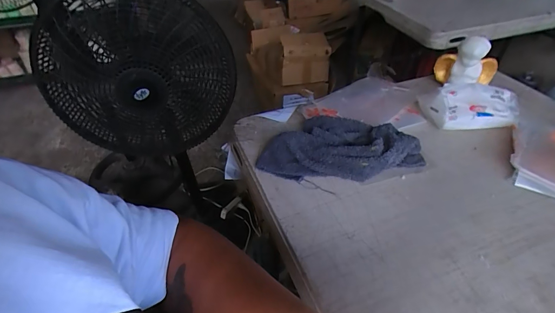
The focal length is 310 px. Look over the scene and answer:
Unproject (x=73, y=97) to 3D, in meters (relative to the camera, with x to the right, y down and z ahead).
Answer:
(-0.458, -0.133, 0.702)

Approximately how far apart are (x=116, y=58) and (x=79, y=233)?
0.583m

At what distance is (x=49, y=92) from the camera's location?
69.1 centimetres

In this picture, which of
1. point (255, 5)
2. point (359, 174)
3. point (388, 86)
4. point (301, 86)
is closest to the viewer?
point (359, 174)

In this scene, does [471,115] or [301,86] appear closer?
[471,115]

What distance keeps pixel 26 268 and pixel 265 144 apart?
13.36 inches

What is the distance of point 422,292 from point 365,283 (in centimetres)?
5.6

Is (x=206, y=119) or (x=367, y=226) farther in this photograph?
(x=206, y=119)

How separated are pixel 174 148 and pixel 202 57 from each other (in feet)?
0.865

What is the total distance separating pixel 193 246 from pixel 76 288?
0.131 metres

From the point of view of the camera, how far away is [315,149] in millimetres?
441

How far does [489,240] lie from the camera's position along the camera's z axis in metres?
0.358

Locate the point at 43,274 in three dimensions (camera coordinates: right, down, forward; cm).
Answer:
(-12.3, 6.2, 16.3)

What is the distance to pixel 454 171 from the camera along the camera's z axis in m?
0.449

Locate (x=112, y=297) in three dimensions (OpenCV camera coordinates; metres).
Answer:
(-0.092, 0.079, 0.174)

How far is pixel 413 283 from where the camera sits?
323mm

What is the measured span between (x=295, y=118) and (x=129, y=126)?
435 millimetres

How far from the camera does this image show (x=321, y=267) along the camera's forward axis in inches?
13.22

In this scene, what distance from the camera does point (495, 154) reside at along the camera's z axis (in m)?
0.471

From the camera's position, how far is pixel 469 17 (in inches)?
44.09

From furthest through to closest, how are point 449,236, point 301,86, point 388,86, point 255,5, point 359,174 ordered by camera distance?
point 255,5, point 301,86, point 388,86, point 359,174, point 449,236

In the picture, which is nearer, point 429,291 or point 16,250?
point 16,250

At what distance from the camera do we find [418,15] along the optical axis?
3.688ft
